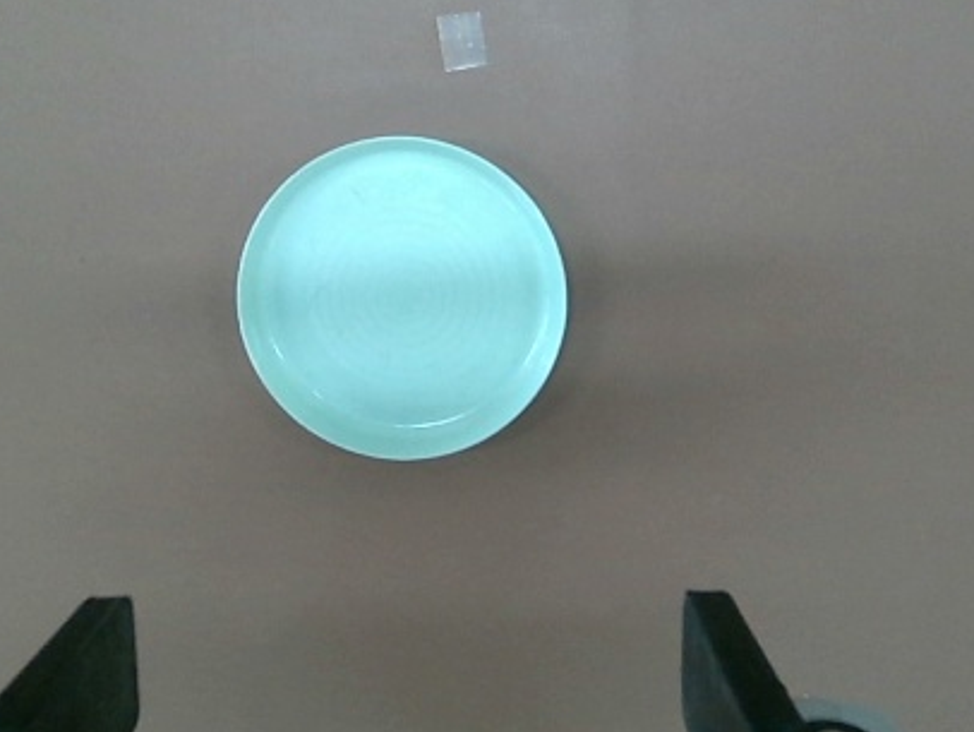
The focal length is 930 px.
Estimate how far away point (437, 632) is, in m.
0.569
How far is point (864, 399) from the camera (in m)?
0.537
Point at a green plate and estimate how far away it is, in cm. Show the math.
Position in the image: (399, 282)
Endpoints: (238, 298), (567, 298)
Size in the image = 567 − 238 = 329 px
Physical size ≈ 18.6 cm
Depth = focal length × physical size ÷ size in the image = 930 × 18.6 ÷ 329 = 52.6 cm
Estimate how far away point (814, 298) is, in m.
0.528
